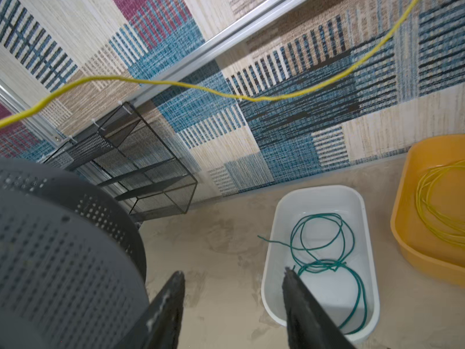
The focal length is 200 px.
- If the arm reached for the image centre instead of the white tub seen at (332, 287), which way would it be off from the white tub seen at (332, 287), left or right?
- left
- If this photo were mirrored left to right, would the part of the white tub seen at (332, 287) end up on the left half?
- yes
